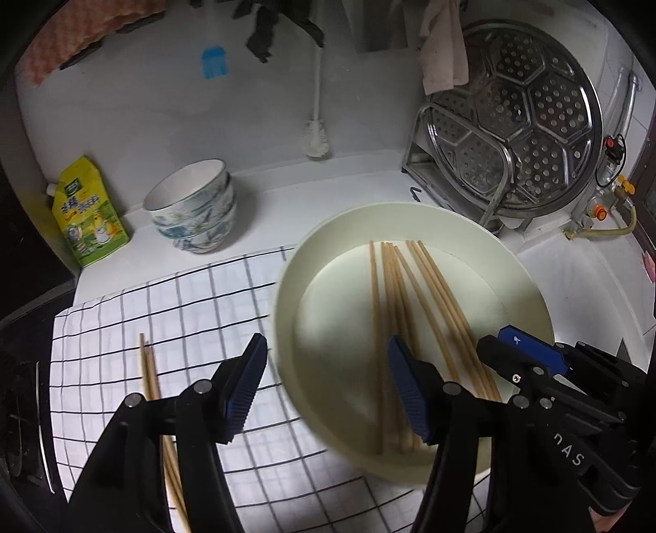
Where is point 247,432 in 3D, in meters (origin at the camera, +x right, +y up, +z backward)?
(-0.076, -0.149, -0.197)

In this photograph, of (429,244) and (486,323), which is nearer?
(486,323)

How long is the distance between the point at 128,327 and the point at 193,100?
313mm

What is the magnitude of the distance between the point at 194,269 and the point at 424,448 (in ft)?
1.04

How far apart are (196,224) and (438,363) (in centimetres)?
29.8

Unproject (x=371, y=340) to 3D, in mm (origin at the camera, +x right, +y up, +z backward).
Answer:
(42, -64, -235)

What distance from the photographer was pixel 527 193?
0.797 ft

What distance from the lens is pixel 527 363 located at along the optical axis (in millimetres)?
99

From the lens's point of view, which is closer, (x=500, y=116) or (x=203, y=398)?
(x=203, y=398)

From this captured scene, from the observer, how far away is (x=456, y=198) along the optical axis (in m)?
0.39

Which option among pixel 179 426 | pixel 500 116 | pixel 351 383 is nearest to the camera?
pixel 179 426

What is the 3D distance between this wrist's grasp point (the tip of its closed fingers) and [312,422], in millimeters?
73

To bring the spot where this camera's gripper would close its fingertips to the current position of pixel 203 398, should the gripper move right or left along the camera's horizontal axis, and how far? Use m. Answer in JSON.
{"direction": "left", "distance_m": 0.040}

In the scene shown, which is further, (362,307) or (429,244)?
(429,244)

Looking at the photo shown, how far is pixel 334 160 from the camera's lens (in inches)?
16.08

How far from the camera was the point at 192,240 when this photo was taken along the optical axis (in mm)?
266

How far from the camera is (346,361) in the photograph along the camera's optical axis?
0.22 metres

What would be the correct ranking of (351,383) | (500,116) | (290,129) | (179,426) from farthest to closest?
1. (290,129)
2. (500,116)
3. (351,383)
4. (179,426)

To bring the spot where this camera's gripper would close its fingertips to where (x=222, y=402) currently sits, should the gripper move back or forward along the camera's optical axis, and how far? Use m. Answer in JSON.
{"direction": "back", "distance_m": 0.061}

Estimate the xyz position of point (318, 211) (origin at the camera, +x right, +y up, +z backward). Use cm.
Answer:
(-1.4, 9.8, -37.8)

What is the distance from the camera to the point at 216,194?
0.835 feet

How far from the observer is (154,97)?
21.3 cm

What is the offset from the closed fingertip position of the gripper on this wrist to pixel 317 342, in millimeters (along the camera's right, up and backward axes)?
(-9, -29, -102)

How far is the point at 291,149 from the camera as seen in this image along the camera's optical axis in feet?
1.21

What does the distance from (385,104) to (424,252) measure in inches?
10.59

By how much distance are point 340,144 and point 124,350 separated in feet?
1.49

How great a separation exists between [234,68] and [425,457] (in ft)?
1.60
